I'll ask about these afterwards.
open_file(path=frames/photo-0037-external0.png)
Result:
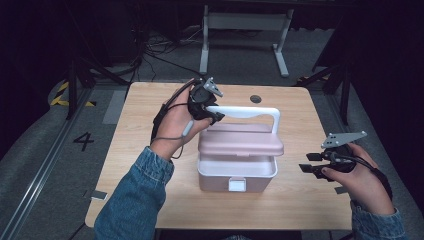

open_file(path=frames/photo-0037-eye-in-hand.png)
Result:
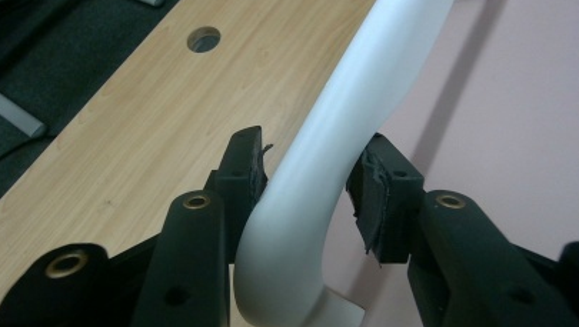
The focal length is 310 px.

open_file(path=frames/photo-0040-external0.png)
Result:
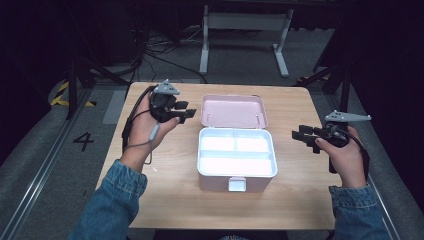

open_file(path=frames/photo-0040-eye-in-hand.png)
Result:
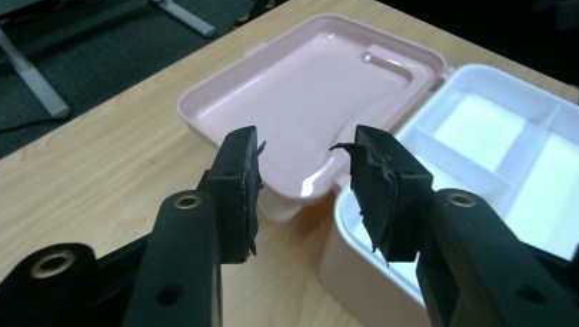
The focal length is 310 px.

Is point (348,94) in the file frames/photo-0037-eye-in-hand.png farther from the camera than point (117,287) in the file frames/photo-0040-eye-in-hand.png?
yes
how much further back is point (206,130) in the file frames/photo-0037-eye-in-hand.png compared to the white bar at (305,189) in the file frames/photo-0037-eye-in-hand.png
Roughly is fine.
11 inches
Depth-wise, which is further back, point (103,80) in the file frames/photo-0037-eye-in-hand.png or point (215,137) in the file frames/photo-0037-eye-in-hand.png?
point (103,80) in the file frames/photo-0037-eye-in-hand.png
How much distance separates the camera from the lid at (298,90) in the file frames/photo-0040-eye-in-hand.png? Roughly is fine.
12 inches
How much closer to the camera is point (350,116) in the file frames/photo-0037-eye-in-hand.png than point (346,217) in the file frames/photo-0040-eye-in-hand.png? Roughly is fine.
4 inches
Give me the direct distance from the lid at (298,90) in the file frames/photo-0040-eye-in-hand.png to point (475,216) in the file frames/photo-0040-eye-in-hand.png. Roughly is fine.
10 inches
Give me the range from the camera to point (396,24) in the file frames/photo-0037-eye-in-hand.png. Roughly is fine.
4 inches
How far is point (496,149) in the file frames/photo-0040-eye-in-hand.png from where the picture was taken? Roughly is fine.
10 inches
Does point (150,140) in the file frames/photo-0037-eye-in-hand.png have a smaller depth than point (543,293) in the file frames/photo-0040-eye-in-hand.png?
no
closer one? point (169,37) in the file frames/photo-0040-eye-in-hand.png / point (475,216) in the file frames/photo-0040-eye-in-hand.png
point (475,216) in the file frames/photo-0040-eye-in-hand.png
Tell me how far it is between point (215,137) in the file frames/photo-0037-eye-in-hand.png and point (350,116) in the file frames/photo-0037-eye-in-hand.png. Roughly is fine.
12 inches
